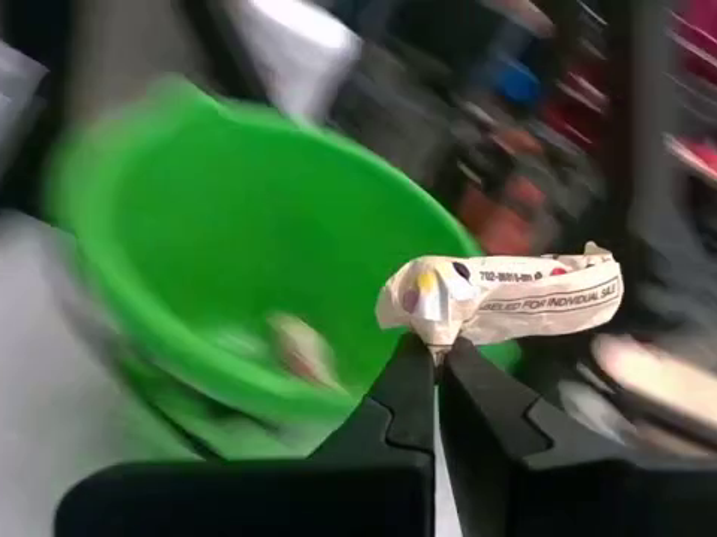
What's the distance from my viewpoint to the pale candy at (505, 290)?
10 centimeters
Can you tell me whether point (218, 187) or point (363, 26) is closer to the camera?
point (218, 187)
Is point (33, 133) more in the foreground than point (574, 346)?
yes
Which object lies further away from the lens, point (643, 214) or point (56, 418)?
point (643, 214)
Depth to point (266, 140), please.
23 centimeters
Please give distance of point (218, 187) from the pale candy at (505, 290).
16 centimeters
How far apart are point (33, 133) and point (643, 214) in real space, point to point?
33 centimeters
